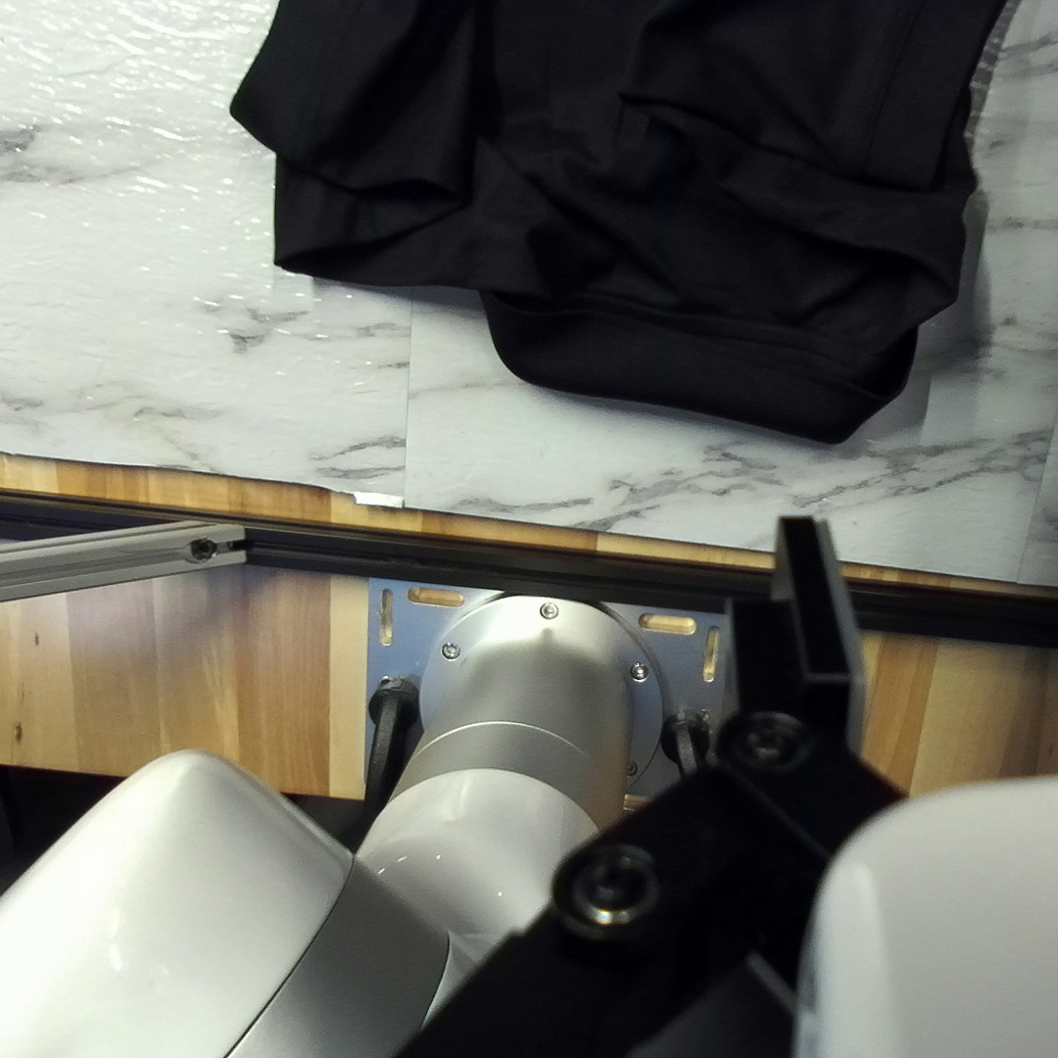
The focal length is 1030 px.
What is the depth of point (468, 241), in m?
0.436
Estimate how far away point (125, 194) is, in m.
0.466
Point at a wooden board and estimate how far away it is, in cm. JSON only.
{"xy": [209, 659], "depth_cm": 54.4}
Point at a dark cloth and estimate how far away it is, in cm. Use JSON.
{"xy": [665, 167], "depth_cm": 44.1}
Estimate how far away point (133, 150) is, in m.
0.460
